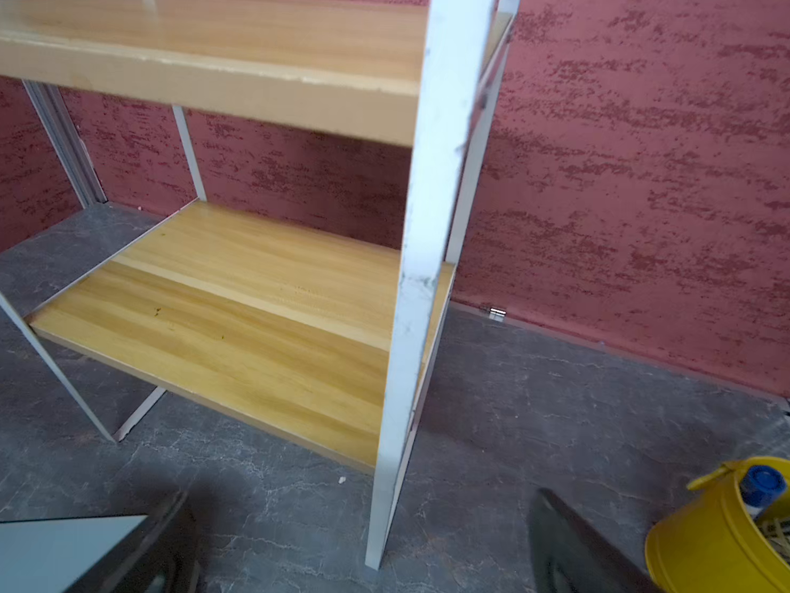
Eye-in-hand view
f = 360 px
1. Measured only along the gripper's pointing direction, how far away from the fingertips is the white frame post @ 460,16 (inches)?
0.9 inches.
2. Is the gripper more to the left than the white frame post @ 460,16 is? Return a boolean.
True
